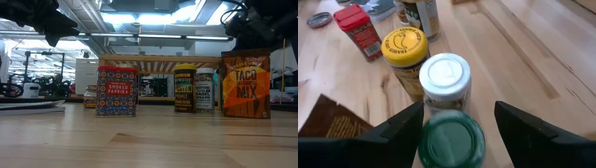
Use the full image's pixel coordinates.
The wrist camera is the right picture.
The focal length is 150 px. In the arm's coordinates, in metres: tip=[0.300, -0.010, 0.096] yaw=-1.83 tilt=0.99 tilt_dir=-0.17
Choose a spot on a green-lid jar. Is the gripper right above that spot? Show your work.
Green-lid jar: pixel (451, 140)
Where the gripper would land: (465, 146)
Gap right in the image ~ -0.005 m
Gap up in the image ~ -0.026 m, ignoring height (the point only appears above the landing spot because of the viewpoint)
Image right, in the arm's axes = (cos(yaw), sin(yaw)) = (cos(-1.83), sin(-1.83)) = (-0.256, -0.967)
Image up, in the arm's axes = (-sin(yaw), cos(yaw)) = (0.967, -0.256)
Move = gap right * image right + gap up * image up = -0.005 * (-0.256, -0.967) + (-0.026) * (0.967, -0.256) = (-0.024, 0.011) m
Goal = tip + move = (0.300, -0.010) + (-0.024, 0.011) = (0.276, 0.001) m
Distance to move = sqrt((-0.024)**2 + 0.011**2) = 0.026 m
Lined up (within 0.02 m)? 0.026 >= 0.02, so no
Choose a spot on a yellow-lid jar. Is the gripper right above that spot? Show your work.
Yellow-lid jar: pixel (404, 51)
Where the gripper would land: (465, 146)
Gap right in the image ~ -0.053 m
Gap up in the image ~ 0.063 m
Image right, in the arm's axes = (cos(yaw), sin(yaw)) = (cos(-1.83), sin(-1.83)) = (-0.256, -0.967)
Image up, in the arm's axes = (-sin(yaw), cos(yaw)) = (0.967, -0.256)
Move = gap right * image right + gap up * image up = -0.053 * (-0.256, -0.967) + 0.063 * (0.967, -0.256) = (0.074, 0.035) m
Goal = tip + move = (0.300, -0.010) + (0.074, 0.035) = (0.374, 0.025) m
Distance to move = sqrt(0.074**2 + 0.035**2) = 0.082 m
Lined up (within 0.02 m)? 0.082 >= 0.02, so no
